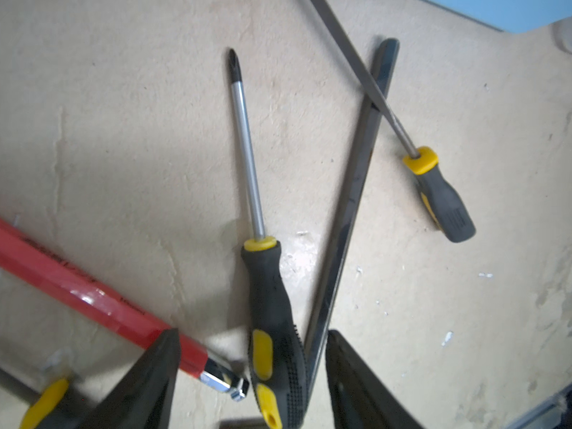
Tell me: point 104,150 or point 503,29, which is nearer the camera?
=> point 104,150
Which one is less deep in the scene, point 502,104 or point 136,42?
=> point 136,42
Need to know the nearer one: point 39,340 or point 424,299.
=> point 39,340
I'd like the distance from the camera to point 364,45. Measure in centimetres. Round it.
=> around 12 cm
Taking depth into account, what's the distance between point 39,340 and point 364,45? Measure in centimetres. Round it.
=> around 19 cm
